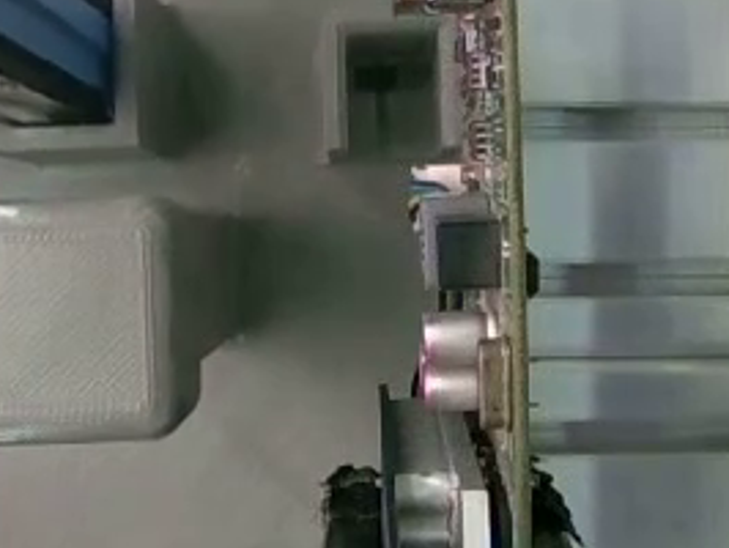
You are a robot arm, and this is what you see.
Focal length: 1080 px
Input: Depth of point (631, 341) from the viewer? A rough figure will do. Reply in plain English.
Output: Roughly 27 cm.
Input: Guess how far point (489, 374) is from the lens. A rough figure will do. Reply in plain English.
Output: Maybe 13 cm.
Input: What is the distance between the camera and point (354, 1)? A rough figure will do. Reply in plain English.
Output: Somewhere near 27 cm.
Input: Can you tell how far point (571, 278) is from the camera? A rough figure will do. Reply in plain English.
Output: Roughly 27 cm.
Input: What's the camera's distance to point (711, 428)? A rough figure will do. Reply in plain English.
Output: Roughly 27 cm.
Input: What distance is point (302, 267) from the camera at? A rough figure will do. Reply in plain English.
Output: Looks like 27 cm.
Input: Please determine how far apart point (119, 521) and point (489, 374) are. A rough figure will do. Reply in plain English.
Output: roughly 16 cm
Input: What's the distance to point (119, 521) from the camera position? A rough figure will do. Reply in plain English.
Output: The camera is 27 cm from point (119, 521).
